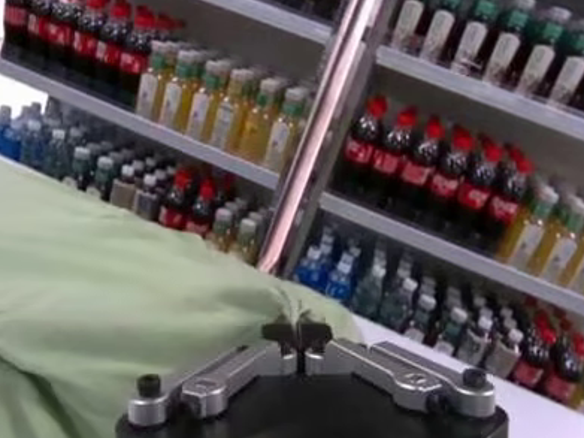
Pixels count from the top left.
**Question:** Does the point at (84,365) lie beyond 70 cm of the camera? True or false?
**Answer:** false

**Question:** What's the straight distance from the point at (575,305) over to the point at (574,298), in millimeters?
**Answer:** roughly 26 mm

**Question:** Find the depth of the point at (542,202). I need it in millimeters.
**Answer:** roughly 1092 mm

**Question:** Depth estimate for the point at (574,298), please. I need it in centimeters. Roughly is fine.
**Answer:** roughly 109 cm

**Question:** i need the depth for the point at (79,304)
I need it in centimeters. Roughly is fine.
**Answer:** roughly 34 cm

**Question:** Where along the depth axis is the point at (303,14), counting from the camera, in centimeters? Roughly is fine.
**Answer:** roughly 115 cm

